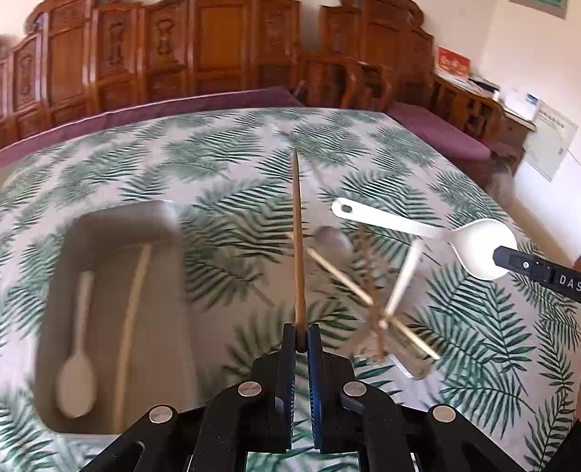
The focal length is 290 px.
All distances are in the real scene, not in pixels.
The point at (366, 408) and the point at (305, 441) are 0.14m apart.
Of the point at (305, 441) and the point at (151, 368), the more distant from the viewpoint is the point at (151, 368).
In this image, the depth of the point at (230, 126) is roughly 0.55m.
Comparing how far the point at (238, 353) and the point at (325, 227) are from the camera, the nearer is the point at (238, 353).
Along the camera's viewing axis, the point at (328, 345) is 0.22m out.
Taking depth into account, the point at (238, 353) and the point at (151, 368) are 0.07m apart.
